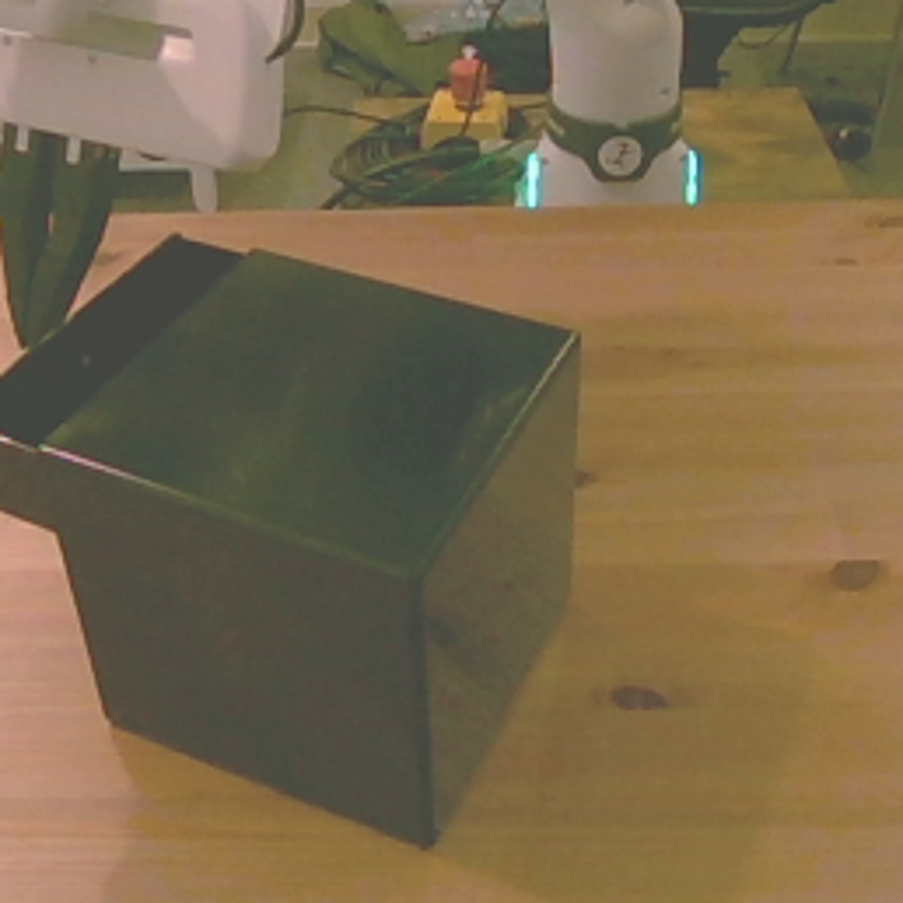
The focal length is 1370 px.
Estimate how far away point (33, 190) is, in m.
0.60
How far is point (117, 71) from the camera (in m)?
0.57
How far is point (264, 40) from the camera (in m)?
0.56
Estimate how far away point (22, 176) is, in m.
0.60
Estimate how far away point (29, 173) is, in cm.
60.2
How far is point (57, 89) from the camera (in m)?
0.58
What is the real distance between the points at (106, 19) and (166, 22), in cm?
2.9
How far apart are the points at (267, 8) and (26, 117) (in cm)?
12.1
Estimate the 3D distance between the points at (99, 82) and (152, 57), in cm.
2.7
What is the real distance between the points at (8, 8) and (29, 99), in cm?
4.1
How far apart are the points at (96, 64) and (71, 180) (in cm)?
5.3
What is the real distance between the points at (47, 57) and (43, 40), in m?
0.008
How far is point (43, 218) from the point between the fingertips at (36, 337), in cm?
5.8
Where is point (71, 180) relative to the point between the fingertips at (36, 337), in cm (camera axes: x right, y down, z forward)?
2.3, -6.9, -2.8
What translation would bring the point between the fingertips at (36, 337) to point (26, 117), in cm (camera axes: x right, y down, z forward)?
0.3, -9.6, -2.9
